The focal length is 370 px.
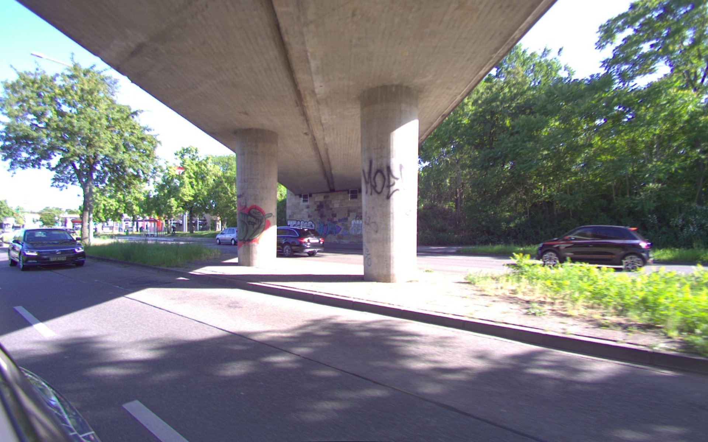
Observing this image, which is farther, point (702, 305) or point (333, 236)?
point (333, 236)

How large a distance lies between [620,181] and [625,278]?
82.6ft

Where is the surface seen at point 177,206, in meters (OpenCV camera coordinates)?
(-23.95, -1.76, 51.60)

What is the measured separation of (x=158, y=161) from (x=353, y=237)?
1510 cm

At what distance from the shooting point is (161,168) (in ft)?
77.2

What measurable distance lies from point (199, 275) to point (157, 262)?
143 inches

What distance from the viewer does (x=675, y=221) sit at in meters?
20.3

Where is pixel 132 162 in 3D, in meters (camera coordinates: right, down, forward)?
(-13.07, -3.37, 22.29)

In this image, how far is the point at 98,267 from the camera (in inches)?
523

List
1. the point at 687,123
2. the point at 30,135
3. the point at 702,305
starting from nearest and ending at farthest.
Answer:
1. the point at 702,305
2. the point at 30,135
3. the point at 687,123

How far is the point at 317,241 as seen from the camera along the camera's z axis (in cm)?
1611

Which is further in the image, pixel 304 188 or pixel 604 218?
pixel 304 188

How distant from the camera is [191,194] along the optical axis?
5266cm

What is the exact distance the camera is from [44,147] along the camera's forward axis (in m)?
19.9

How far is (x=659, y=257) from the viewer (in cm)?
1183

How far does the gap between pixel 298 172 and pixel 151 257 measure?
970cm

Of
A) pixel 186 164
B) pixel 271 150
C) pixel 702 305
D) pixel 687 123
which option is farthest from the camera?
pixel 186 164

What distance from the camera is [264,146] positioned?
1179 cm

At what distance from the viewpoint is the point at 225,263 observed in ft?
41.9

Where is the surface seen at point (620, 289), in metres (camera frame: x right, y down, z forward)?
(4.29, 1.07, 5.80)

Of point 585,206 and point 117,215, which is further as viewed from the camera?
point 117,215

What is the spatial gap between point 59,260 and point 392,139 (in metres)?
13.7

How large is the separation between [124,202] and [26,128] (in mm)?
57405
